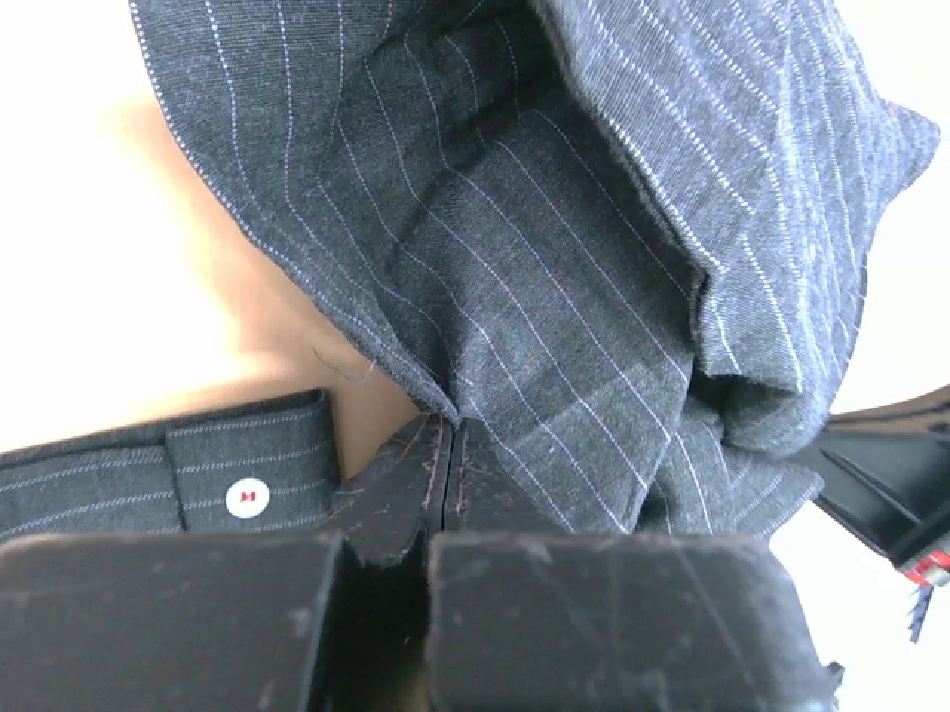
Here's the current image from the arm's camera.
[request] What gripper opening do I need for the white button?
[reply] The true width of the white button is 0.4in.
